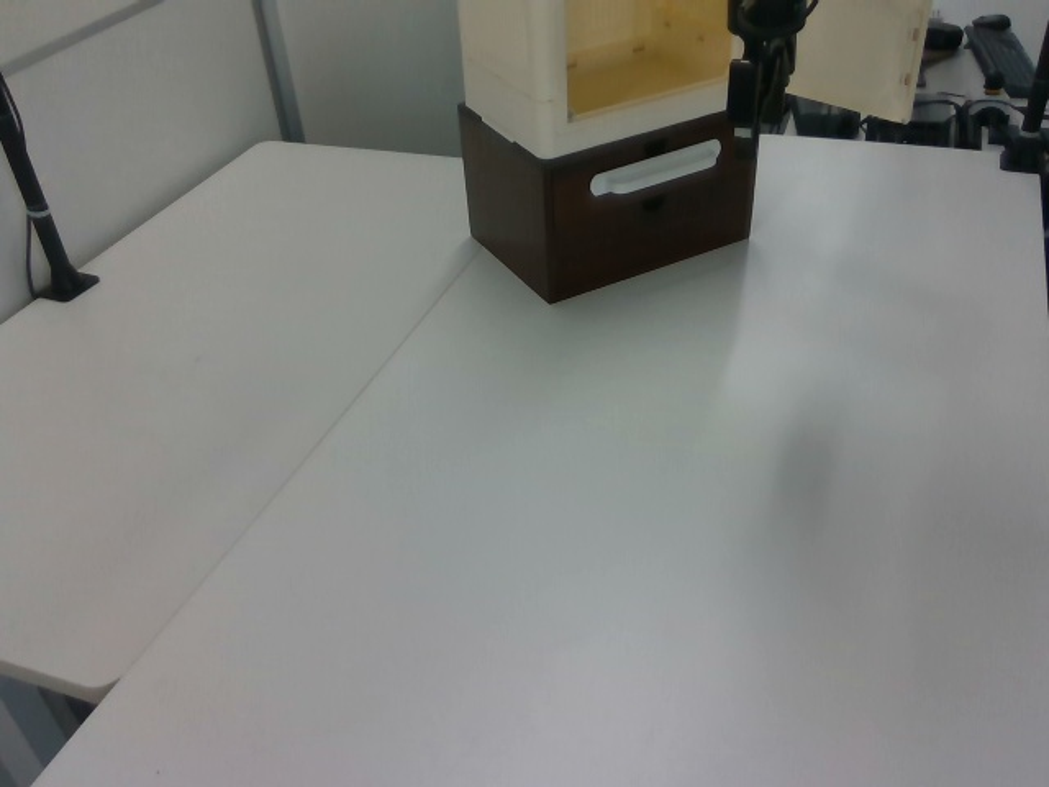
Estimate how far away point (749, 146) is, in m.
0.995
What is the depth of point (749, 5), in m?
0.935
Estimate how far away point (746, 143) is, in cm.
99.4
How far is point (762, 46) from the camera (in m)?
0.951
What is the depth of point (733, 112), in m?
0.966
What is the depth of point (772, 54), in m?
0.976
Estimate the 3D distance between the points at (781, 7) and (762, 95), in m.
0.083
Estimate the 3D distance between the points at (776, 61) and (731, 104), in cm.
6.5
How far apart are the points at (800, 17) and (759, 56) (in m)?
0.050
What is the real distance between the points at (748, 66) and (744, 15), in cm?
5.0
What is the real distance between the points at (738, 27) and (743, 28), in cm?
0.6
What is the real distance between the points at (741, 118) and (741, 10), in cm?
9.9
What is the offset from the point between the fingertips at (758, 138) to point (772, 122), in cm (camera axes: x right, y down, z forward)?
2.2, -2.5, 2.8
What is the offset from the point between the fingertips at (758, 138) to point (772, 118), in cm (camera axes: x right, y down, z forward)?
2.2, -2.8, 2.6
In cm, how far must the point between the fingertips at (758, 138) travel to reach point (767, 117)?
4.4
